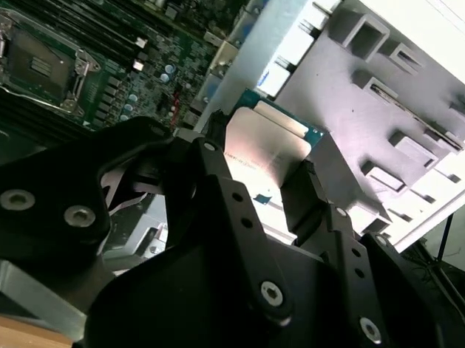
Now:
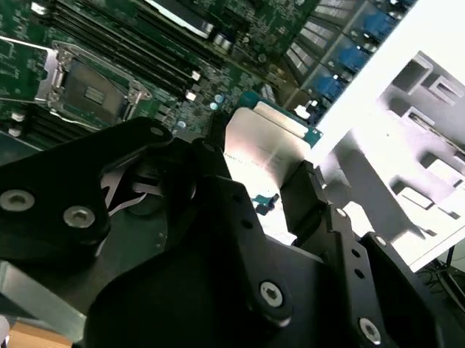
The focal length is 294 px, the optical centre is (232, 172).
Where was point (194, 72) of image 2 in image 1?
[138, 39]
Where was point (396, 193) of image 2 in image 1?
[365, 174]
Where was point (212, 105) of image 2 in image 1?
[163, 76]
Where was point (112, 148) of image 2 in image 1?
on the gripper
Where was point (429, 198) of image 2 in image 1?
[399, 179]
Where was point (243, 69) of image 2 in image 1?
[194, 37]
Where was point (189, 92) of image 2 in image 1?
[136, 62]
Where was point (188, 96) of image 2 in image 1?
[135, 65]
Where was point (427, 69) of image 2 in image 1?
[384, 34]
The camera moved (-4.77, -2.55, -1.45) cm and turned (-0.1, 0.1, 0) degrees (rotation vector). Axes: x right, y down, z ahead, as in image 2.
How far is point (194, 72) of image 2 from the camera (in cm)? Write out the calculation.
Match in image 1: (138, 39)
Lens distortion: small
Corrected for the turn = (138, 39) rotated by (0.1, -0.1, 0) degrees = (137, 38)
Parallax in x = 137 − 194 = -57 px
Pixels from centre = 137 − 232 = -95 px
Depth = (focal length × move right − pixels from centre × move ahead) ÷ parallax = (294 × (-4.77) − (-95) × (-1.45)) ÷ (-57) = (-1402.38 − 137.75) ÷ (-57) = -1540.13 ÷ (-57) = 27.0 cm
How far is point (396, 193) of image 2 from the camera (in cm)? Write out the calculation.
Match in image 1: (365, 174)
Lens distortion: small
Corrected for the turn = (365, 174) rotated by (0.1, -0.1, 0) degrees = (364, 173)
Parallax in x = 364 − 396 = -32 px
Pixels from centre = 364 − 232 = 132 px
Depth = (focal length × move right − pixels from centre × move ahead) ÷ parallax = (294 × (-4.77) − 132 × (-1.45)) ÷ (-32) = (-1402.38 − (-191.4)) ÷ (-32) = -1210.98 ÷ (-32) = 37.8 cm
